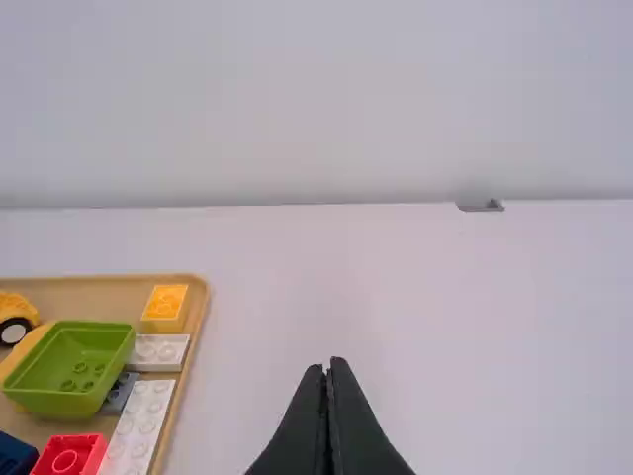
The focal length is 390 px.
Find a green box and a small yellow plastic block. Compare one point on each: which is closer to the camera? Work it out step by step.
Green box: pixel (64, 378), depth ≈ 28.4 cm
Small yellow plastic block: pixel (165, 312), depth ≈ 34.5 cm
Depths: 28.4 < 34.5
Answer: green box
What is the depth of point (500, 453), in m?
0.265
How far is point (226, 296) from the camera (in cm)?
39.9
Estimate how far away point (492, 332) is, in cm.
36.0
